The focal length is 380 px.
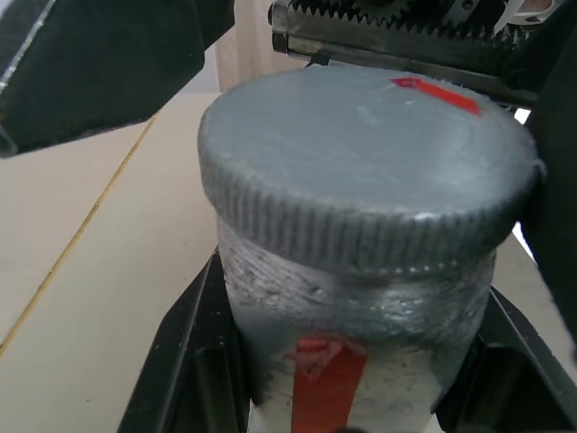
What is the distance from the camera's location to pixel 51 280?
0.275m

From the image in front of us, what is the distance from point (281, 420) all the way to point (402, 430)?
0.022 m

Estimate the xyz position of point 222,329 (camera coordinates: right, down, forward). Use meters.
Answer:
(-0.011, 0.018, 0.061)

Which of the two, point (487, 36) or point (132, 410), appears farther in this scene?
point (487, 36)

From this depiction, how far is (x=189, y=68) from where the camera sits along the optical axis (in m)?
0.072

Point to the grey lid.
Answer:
(369, 170)

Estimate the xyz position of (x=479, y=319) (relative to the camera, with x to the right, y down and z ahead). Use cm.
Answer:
(3.1, 1.7, 6.0)

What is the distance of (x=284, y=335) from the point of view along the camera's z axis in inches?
2.20

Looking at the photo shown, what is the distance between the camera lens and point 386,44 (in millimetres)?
97

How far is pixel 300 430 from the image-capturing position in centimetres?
6.6

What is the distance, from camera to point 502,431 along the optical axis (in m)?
0.060

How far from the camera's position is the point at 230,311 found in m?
0.065

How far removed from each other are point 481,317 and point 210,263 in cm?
5.1

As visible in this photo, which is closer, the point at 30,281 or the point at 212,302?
the point at 212,302

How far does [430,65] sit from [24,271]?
31.4 centimetres

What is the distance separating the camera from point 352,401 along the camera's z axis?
2.36 inches

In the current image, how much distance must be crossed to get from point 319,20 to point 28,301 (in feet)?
0.892

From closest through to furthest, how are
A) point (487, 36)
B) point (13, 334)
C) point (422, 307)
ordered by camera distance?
1. point (422, 307)
2. point (487, 36)
3. point (13, 334)
